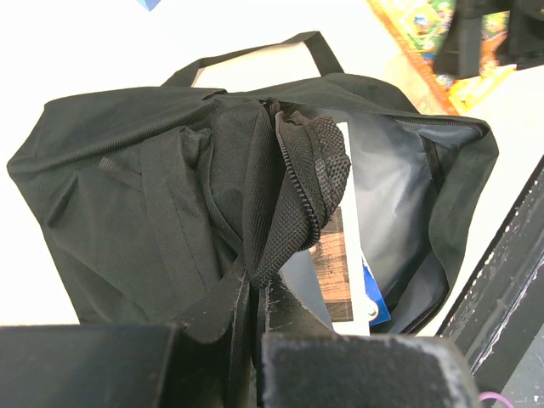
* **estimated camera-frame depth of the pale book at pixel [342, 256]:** 25.3 cm
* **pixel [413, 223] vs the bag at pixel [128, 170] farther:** pixel [413, 223]
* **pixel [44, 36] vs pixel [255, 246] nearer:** pixel [255, 246]
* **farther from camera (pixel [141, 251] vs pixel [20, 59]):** pixel [20, 59]
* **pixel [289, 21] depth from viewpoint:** 37.8 cm
